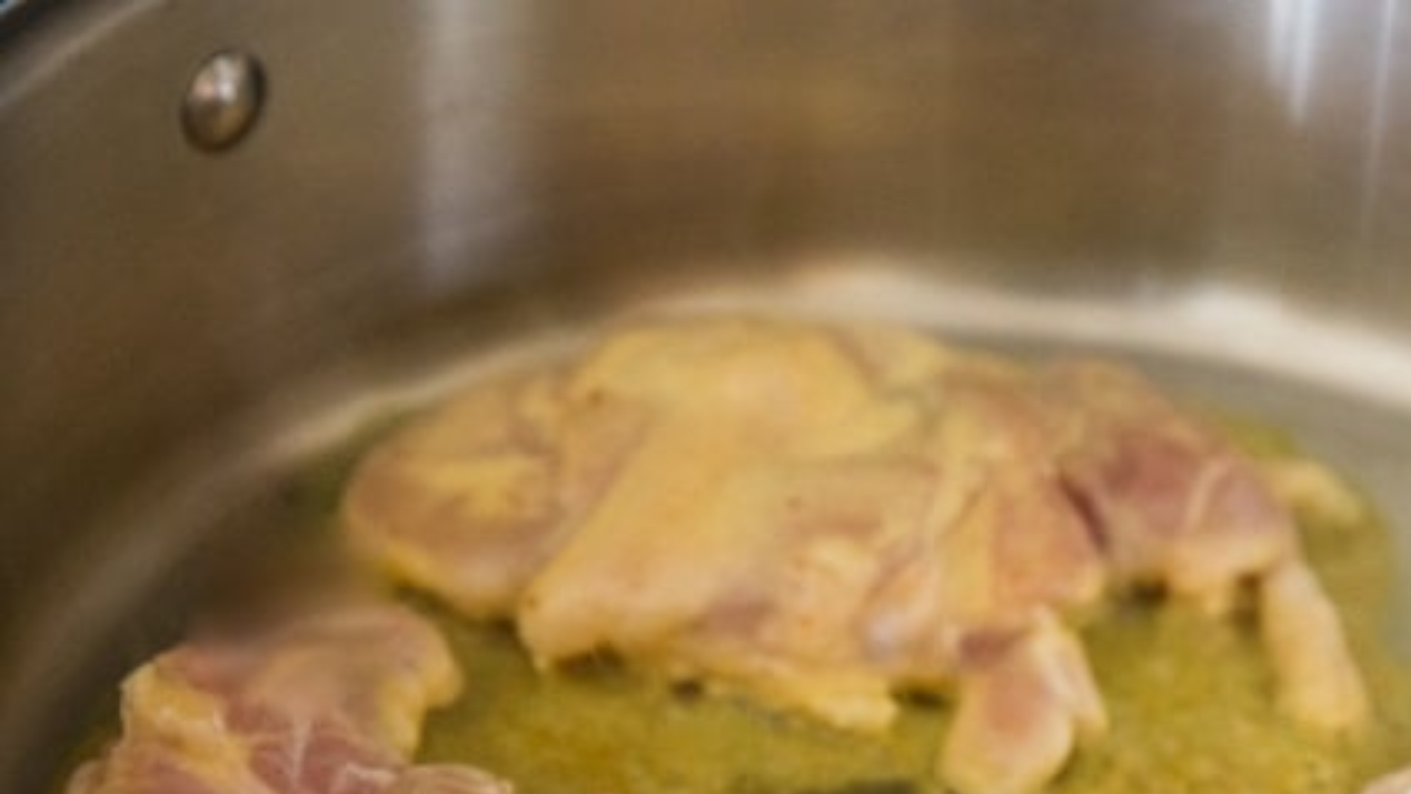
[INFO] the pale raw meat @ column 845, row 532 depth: 26 inches
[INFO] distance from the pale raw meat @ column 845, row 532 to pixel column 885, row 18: 3 inches
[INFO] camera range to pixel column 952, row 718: 25 inches
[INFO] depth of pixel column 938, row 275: 28 inches
